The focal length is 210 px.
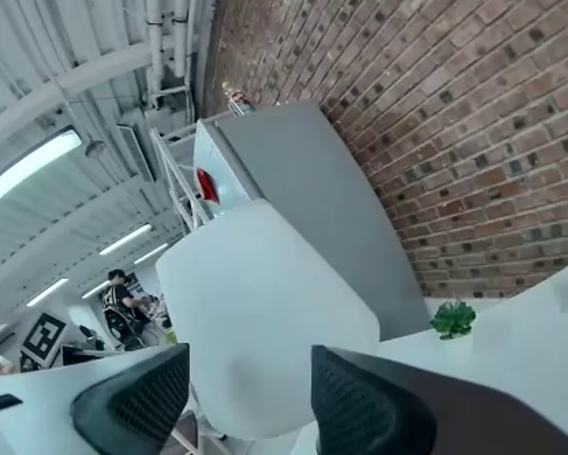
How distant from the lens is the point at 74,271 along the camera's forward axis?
3201 mm

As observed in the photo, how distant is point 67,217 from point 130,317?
2.102m

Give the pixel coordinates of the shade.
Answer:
(261,314)

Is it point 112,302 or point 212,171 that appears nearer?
point 212,171

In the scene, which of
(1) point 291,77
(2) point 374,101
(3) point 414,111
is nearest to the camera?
(3) point 414,111

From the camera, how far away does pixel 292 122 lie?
0.808 metres

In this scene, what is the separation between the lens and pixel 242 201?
0.684 metres

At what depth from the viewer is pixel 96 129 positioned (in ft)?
4.995

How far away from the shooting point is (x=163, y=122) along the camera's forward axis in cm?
174.2

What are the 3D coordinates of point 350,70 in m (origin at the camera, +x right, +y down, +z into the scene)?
(0.294, -0.645, 0.757)

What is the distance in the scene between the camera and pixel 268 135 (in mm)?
736

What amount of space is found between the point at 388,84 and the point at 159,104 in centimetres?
184.6

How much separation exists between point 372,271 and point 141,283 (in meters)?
4.637

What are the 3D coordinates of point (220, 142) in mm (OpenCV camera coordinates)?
(-201, -284, 640)

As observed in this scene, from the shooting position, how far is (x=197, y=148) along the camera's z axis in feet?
2.454

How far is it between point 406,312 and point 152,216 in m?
4.794

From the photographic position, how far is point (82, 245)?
3.053 metres

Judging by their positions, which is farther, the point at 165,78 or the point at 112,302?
the point at 112,302
